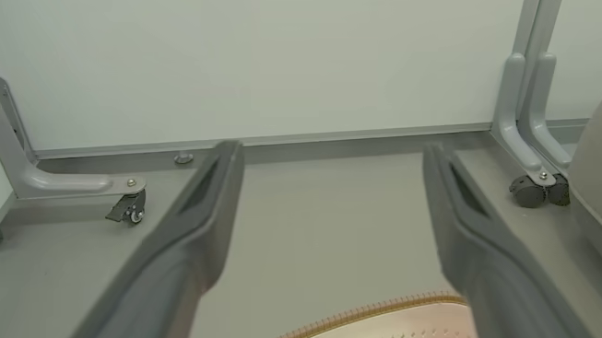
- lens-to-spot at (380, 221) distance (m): 0.820
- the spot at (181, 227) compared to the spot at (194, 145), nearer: spot at (181, 227)
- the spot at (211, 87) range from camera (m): 0.840
